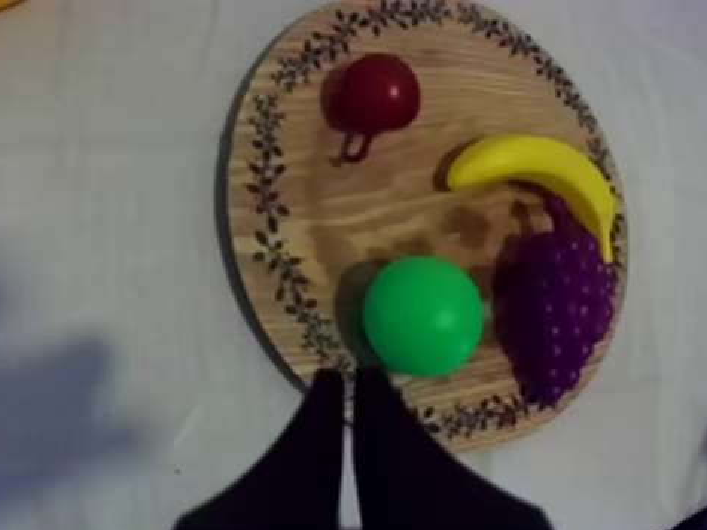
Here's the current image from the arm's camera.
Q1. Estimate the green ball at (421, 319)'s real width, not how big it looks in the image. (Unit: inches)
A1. 2.7 inches

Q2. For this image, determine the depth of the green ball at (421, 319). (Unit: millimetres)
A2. 309 millimetres

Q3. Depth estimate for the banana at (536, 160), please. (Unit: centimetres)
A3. 38.4 centimetres

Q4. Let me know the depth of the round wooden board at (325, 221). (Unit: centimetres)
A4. 35.3 centimetres

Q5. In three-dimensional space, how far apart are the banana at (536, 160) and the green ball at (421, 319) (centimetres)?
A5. 16.1 centimetres

